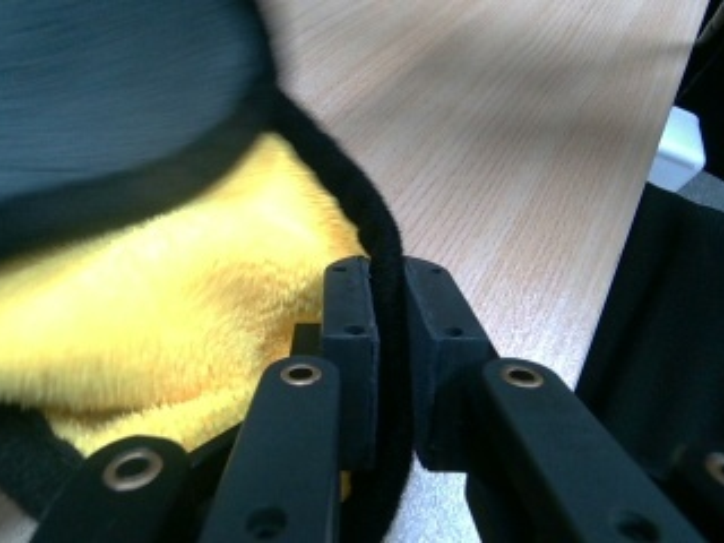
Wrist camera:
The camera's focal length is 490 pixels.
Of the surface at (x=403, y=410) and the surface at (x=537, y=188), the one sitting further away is the surface at (x=537, y=188).
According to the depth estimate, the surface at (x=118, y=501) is five centimetres from the camera.
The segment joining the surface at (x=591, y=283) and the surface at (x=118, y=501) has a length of thirteen centimetres.
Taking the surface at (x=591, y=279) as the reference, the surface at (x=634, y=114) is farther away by six centimetres.
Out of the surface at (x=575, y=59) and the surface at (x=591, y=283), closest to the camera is the surface at (x=591, y=283).
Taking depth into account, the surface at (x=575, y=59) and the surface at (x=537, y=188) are nine centimetres apart.
